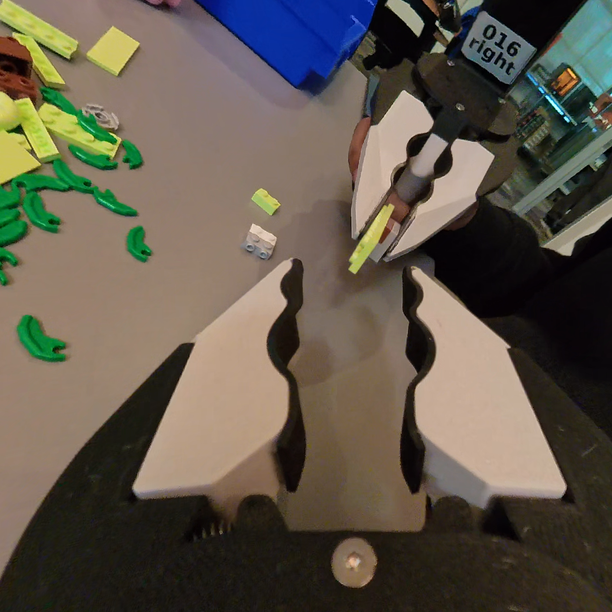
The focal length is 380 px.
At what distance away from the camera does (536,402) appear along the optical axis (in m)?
0.072

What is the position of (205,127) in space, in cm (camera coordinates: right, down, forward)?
(-6.4, -11.9, 26.5)

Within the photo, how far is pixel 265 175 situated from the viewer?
272 millimetres

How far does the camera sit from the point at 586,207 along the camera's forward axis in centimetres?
314.3

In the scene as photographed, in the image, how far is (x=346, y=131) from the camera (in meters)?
0.404

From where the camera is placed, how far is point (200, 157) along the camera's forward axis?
24.5 centimetres

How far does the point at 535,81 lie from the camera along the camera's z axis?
14.739 feet

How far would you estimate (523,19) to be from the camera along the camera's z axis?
0.619 ft

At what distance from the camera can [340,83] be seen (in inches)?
18.87

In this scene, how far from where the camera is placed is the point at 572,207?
3310 millimetres

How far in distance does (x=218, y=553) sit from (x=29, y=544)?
3.1 centimetres

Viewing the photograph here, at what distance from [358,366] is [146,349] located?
110mm

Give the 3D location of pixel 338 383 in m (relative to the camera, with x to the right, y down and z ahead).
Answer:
(0.020, 0.042, 0.202)

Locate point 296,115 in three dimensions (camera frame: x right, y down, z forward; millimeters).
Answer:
(-5, -177, 356)
